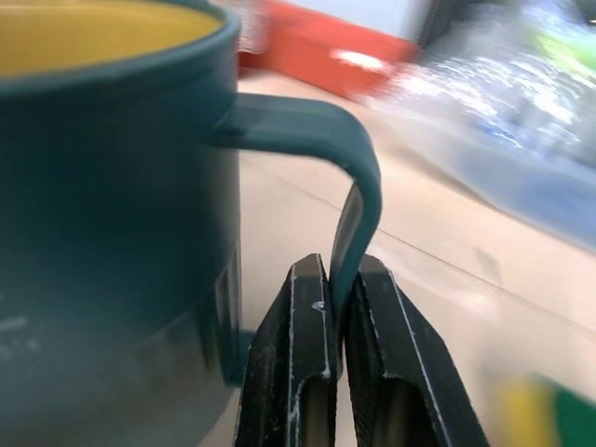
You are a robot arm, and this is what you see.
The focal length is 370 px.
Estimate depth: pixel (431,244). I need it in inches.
9.6in
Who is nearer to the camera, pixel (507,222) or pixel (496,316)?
pixel (496,316)
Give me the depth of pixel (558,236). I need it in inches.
10.4in
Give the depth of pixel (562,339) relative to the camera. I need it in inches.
7.7in
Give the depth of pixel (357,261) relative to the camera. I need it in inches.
2.8in
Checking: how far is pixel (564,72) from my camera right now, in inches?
9.6in
